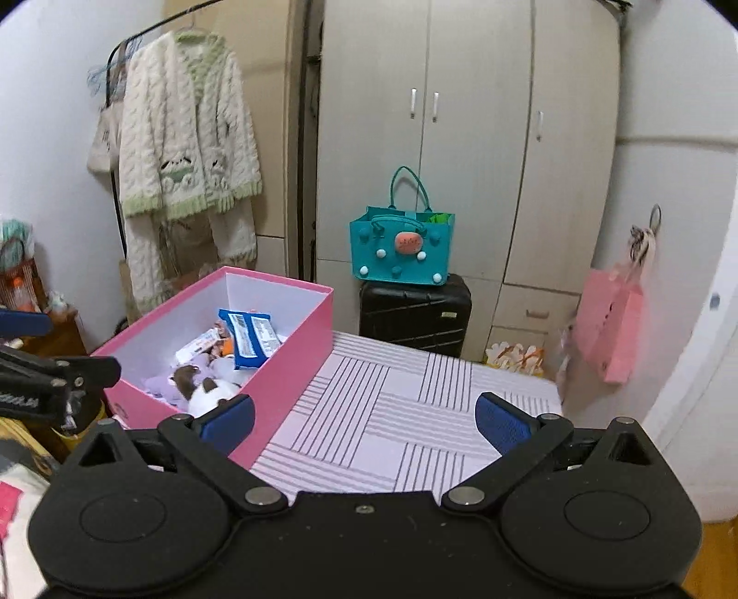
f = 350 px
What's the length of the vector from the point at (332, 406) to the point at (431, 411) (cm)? 12.7 cm
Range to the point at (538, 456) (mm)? 68 mm
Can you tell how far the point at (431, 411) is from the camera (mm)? 426 mm
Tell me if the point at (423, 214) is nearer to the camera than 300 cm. yes
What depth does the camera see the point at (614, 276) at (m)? 0.824 m
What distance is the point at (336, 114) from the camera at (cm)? 97.5 cm
